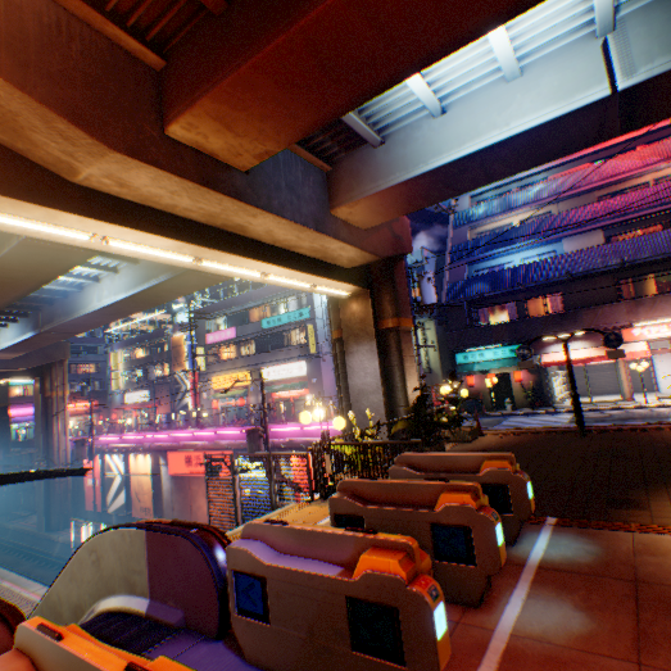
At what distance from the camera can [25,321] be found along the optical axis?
2540cm

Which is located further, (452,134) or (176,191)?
(452,134)

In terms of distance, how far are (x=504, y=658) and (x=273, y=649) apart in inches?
79.1

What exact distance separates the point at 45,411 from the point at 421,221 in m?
49.4

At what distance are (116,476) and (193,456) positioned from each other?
29.4ft

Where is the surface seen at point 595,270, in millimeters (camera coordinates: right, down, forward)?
(14412, -3624, 22882)

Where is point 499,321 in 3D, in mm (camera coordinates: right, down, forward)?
(10845, -934, 27239)

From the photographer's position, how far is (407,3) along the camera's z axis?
5791 millimetres

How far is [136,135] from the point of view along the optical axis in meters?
7.28

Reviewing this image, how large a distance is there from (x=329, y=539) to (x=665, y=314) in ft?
79.9

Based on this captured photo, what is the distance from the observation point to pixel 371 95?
7544 mm

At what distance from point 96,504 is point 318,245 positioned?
2976 cm

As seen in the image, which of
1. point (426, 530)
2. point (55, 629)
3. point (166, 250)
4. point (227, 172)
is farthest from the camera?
point (166, 250)

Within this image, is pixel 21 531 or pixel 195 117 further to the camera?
pixel 21 531

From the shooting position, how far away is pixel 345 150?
12.0m

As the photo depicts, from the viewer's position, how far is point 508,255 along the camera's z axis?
28.3m

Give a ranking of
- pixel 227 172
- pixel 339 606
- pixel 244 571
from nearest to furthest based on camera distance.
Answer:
pixel 339 606 < pixel 244 571 < pixel 227 172

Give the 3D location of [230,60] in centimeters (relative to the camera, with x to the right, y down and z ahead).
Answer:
(-174, -453, 679)

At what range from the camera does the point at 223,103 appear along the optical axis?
7278 millimetres

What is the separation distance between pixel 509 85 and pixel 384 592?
10.6m

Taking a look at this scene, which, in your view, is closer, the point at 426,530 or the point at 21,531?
the point at 426,530

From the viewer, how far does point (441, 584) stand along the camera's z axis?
14.9ft

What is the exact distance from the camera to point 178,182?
8.11m
